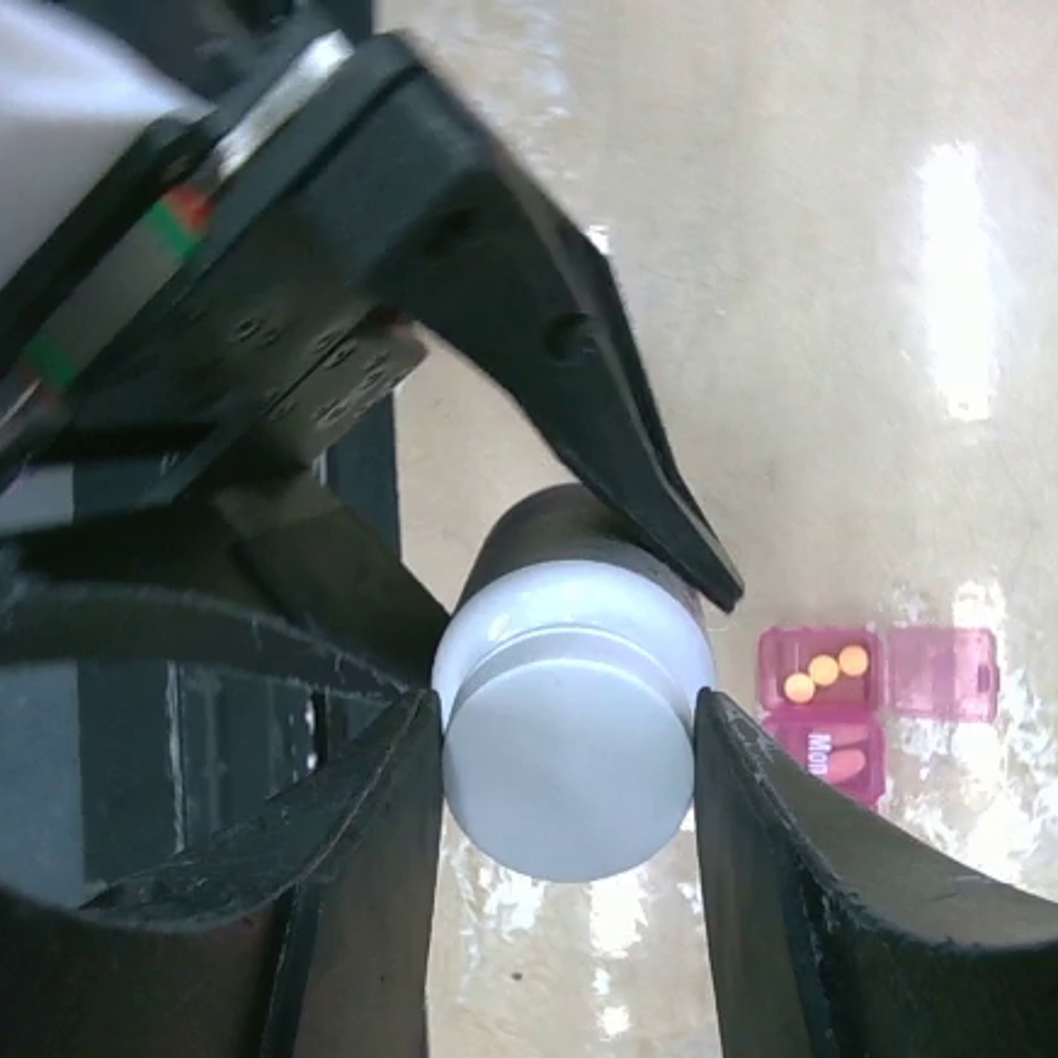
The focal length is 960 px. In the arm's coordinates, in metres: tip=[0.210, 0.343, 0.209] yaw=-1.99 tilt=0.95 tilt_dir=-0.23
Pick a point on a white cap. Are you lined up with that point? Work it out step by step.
White cap: at (566, 741)
Where the gripper would land if it went straight down: (570, 712)
Offset right in the image ≈ 0.002 m
Offset up in the image ≈ -0.004 m
Image right, in the arm's axes = (cos(yaw), sin(yaw)) = (cos(-1.99), sin(-1.99)) = (-0.407, -0.913)
Image up, in the arm's axes = (-sin(yaw), cos(yaw)) = (0.913, -0.407)
Move = offset right * image right + offset up * image up = 0.002 * (-0.407, -0.913) + (-0.004) * (0.913, -0.407) = (-0.004, 0.000) m
Goal = tip + move = (0.210, 0.343) + (-0.004, 0.000) = (0.206, 0.343) m
Distance to move = sqrt((-0.004)^2 + 0.000^2) = 0.004 m
Lined up (within 0.02 m)? 0.004 < 0.02, so yes
